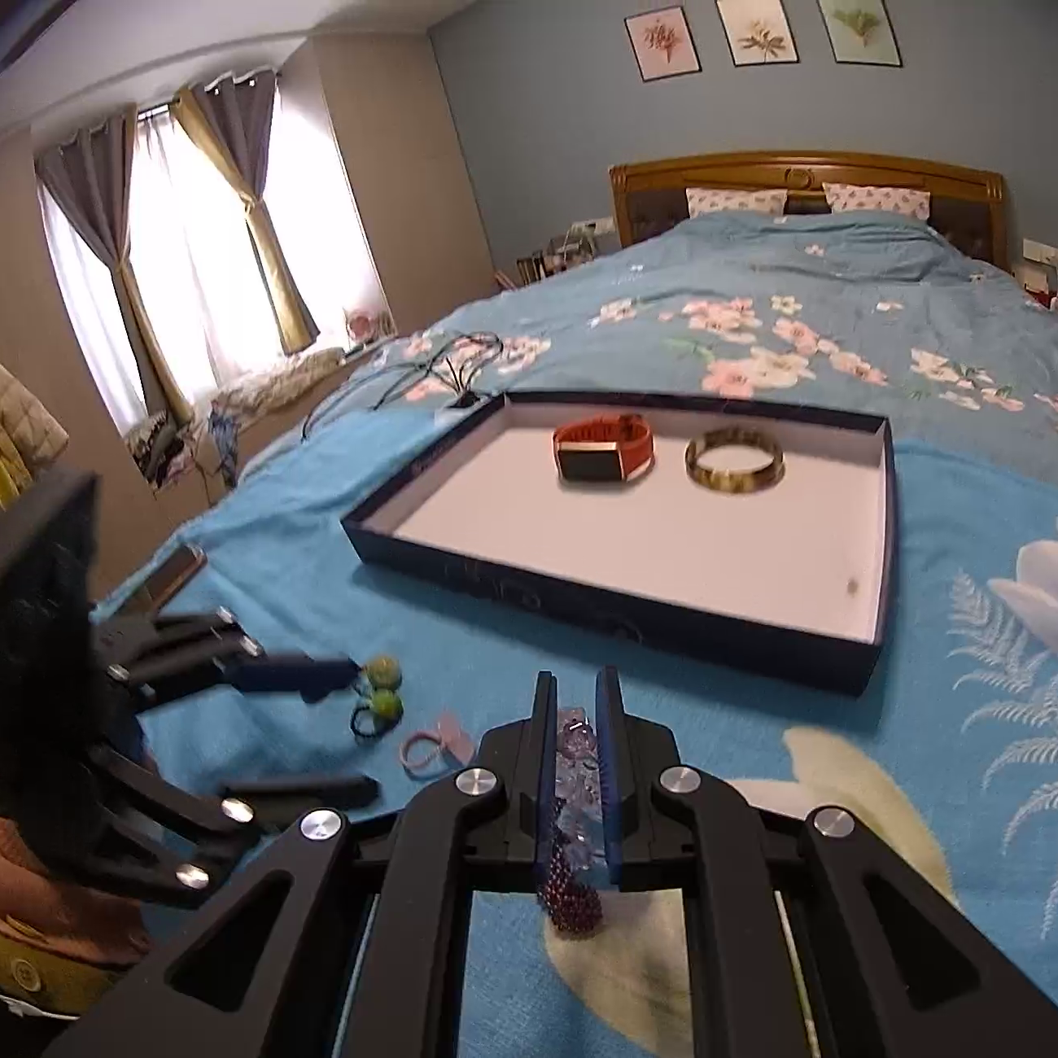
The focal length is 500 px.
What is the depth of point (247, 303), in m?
1.88
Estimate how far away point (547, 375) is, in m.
0.63
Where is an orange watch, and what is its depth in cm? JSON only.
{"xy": [603, 449], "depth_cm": 29.7}
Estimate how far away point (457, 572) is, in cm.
25.0
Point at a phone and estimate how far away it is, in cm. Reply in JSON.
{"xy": [187, 560], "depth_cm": 36.7}
